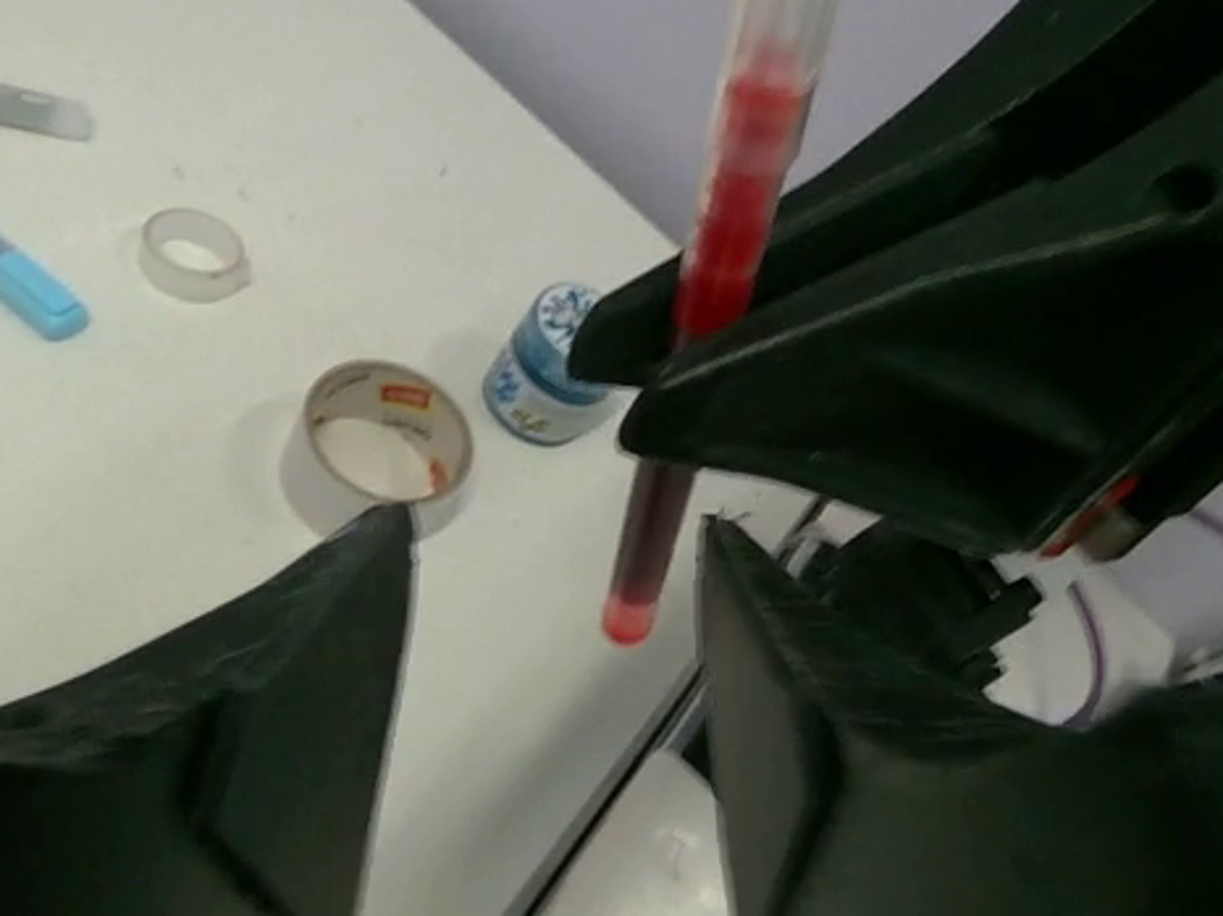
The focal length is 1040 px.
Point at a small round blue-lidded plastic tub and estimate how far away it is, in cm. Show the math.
Location: (534, 400)
Opposite edges: (535, 300), (551, 443)
Span in the image = sqrt((551 - 535)^2 + (443 - 300)^2) = 144 px
Actual span: about 8.3 cm
Distance from the camera = focal length * actual span / span in the image = 1040 * 8.3 / 144 = 59.9 cm
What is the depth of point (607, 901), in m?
0.45
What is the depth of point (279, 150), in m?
0.64
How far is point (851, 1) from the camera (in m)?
0.67
